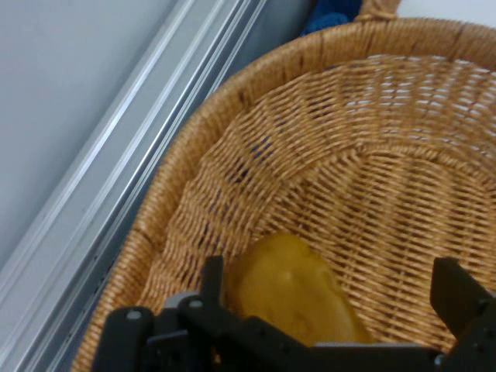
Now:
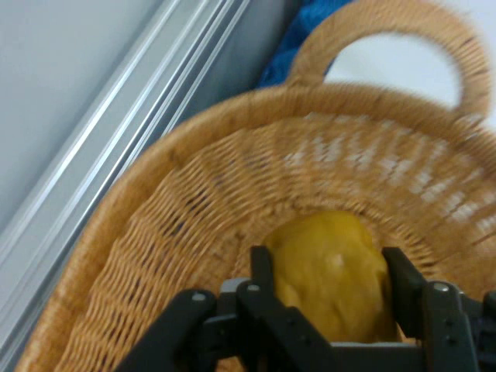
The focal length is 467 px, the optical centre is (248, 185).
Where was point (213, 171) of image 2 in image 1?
[278, 117]
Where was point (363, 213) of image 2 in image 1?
[436, 160]
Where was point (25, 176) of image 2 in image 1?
[76, 134]
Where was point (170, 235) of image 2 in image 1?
[236, 182]
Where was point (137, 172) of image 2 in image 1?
[209, 111]
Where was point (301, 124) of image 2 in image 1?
[372, 65]
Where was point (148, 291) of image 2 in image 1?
[216, 236]
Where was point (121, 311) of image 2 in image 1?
[192, 254]
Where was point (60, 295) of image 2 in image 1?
[142, 228]
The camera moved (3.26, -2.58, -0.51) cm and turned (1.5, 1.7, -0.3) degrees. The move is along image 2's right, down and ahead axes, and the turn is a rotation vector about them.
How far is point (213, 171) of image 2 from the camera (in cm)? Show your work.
In image 1: (278, 117)
Lens distortion: small
Without the rotation = (278, 117) rotated by (-1.5, -1.7, 0.3) degrees = (264, 130)
Disparity in x = 264 - 213 = 51 px
Pixels from centre = 264 - 248 = 16 px
Depth = (focal length · move right - pixels from centre · move ahead) / disparity = (467 · 3.26 - 16 · (-0.51)) / 51 = (1522.42 - (-8.16)) / 51 = 1530.58 / 51 = 30.0 cm
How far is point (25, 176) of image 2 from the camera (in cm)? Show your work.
In image 1: (76, 134)
Lens distortion: small
Without the rotation = (76, 134) rotated by (-1.5, -1.7, 0.3) degrees = (61, 145)
Disparity in x = 61 - 25 = 36 px
Pixels from centre = 61 - 248 = -187 px
Depth = (focal length · move right - pixels from centre · move ahead) / disparity = (467 · 3.26 - (-187) · (-0.51)) / 36 = (1522.42 - 95.37) / 36 = 1427.05 / 36 = 39.6 cm
